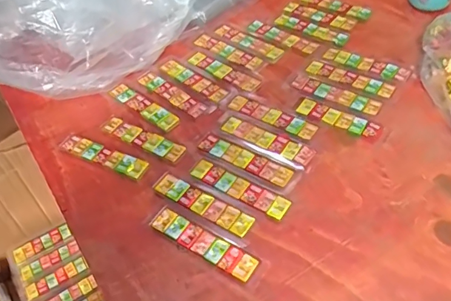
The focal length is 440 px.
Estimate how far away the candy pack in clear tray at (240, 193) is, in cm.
48.9
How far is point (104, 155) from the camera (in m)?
0.534
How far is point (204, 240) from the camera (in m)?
0.443
